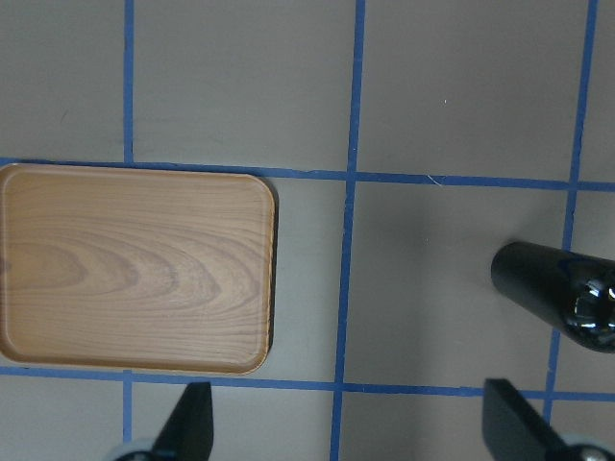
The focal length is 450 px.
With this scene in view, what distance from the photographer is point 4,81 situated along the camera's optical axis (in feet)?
1.570

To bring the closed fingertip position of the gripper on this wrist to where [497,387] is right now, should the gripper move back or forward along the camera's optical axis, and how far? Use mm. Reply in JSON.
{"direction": "back", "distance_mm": 22}

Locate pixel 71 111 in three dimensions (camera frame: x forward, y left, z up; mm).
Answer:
(482, 258, 131)

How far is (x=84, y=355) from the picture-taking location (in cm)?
51.0

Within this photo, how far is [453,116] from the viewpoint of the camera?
0.481m

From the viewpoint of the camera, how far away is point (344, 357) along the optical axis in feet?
1.676

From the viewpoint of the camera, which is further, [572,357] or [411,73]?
[572,357]

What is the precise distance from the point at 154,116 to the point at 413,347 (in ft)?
1.267

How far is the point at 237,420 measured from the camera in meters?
0.519

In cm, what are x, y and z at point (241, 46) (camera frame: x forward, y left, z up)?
(47.5, 7.3, 19.8)

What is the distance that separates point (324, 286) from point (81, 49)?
367 millimetres

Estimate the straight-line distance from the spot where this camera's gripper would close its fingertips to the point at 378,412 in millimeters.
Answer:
394

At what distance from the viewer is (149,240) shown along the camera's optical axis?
19.51 inches

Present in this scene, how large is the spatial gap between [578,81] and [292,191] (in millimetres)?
329

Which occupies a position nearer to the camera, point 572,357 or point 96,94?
point 96,94

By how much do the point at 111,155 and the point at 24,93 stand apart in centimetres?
11.3

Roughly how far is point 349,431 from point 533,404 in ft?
0.710

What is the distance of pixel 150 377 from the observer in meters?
0.514

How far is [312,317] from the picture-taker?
0.506m

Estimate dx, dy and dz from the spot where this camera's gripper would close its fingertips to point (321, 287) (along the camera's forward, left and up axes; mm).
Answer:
(342, 0, -5)

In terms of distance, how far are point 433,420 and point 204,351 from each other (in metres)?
0.277

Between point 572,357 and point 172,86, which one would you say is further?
point 572,357

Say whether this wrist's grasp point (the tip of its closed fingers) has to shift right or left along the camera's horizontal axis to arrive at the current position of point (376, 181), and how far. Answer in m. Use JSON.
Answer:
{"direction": "right", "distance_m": 0.060}

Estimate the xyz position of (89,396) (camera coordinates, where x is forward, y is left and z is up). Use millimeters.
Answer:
(516, 255, -190)

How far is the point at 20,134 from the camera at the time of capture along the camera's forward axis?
485mm
